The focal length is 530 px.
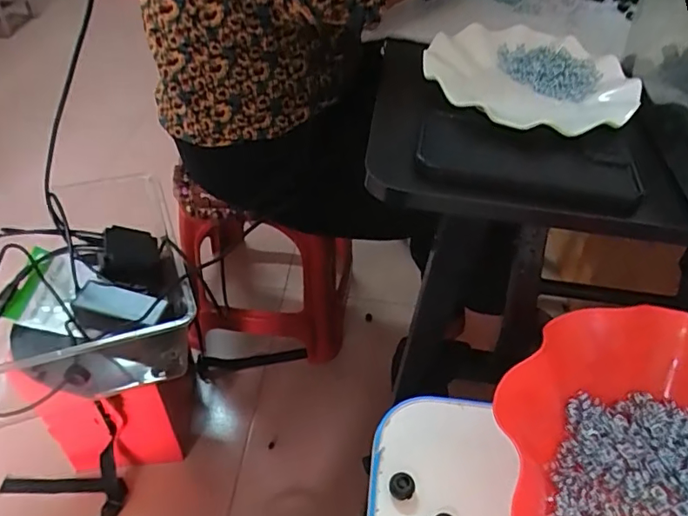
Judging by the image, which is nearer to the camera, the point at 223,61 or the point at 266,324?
the point at 223,61

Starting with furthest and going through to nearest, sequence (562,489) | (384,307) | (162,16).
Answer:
(384,307), (162,16), (562,489)

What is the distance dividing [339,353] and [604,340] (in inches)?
31.77

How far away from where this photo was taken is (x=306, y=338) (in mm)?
1114

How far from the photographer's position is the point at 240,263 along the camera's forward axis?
1365mm

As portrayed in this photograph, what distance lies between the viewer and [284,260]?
1.390 m

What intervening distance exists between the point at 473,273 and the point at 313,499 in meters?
0.640

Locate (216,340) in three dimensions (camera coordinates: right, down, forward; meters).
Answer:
(-0.263, 0.169, 1.090)

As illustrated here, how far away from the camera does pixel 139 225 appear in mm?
920

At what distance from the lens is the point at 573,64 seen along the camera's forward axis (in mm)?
490

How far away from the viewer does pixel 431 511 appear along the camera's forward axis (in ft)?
1.059

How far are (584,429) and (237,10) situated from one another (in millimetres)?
546

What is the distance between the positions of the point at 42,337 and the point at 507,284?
642 mm

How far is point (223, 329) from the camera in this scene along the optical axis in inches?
42.14

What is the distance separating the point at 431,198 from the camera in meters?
0.377

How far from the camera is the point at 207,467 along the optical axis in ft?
3.213

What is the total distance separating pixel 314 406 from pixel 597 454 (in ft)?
2.515

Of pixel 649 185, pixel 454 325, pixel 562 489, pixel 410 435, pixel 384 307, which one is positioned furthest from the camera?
pixel 384 307

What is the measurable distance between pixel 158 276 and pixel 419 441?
1.898 ft

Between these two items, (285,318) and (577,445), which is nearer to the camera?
(577,445)

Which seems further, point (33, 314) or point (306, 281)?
point (306, 281)

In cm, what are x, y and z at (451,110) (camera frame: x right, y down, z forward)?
(8.8, -12.1, 43.4)

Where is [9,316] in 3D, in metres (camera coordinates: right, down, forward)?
(-0.468, 0.082, 0.742)
